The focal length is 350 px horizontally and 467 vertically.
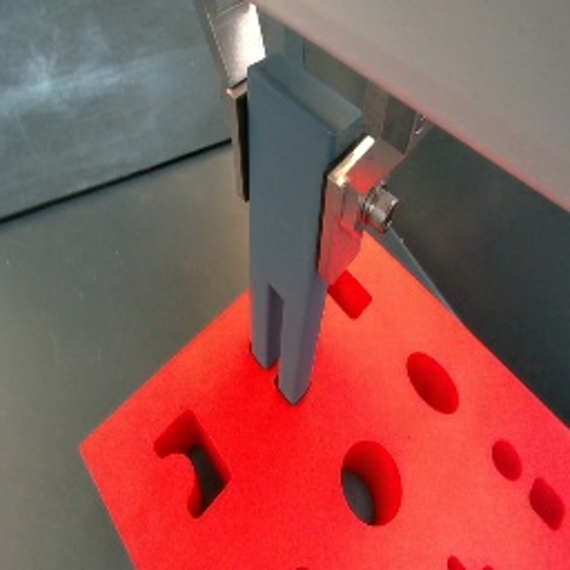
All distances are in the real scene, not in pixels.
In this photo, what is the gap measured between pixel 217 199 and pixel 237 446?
0.212 m

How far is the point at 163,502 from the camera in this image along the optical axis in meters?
0.184

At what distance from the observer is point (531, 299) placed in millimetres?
271

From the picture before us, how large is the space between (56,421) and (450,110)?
279mm

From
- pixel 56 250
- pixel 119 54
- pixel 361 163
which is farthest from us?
pixel 119 54

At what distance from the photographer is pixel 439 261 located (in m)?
0.327

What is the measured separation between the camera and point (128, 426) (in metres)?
0.199

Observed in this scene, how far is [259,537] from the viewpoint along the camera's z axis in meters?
0.180

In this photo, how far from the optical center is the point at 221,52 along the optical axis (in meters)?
0.120

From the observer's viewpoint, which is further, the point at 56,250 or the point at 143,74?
the point at 143,74

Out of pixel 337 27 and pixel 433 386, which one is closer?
pixel 337 27

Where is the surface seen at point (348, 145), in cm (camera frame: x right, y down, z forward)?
(2.2, -3.3, 11.0)

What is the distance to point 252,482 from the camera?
0.192 meters

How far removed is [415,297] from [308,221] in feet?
0.536

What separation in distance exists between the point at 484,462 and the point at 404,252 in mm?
174

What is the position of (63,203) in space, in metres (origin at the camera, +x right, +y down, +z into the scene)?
(-0.209, -0.059, 0.335)

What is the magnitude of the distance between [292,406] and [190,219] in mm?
191

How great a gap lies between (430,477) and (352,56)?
0.190m

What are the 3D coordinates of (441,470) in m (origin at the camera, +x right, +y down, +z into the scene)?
(0.097, 0.083, 0.204)

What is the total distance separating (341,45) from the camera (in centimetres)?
7.8

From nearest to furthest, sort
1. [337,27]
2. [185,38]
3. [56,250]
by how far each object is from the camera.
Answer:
[337,27] < [56,250] < [185,38]

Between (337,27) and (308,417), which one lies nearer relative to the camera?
(337,27)

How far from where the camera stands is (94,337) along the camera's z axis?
27.6 cm
